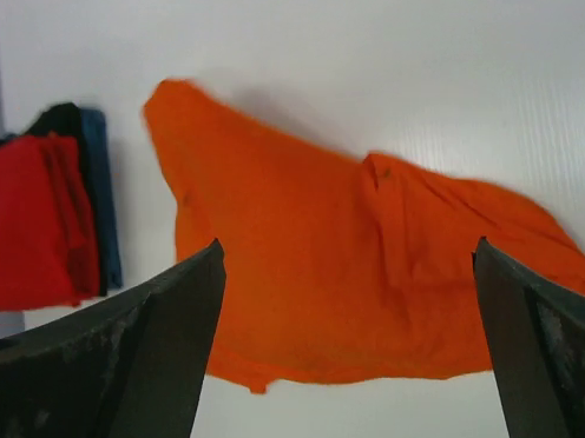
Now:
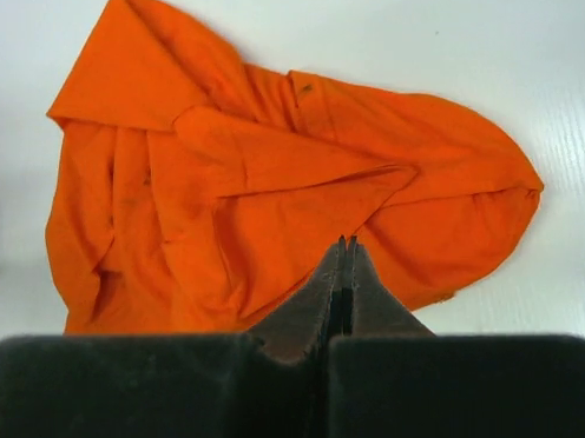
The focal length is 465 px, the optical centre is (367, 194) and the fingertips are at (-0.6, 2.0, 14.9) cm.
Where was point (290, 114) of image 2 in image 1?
[367, 199]
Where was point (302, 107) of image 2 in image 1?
[381, 192]
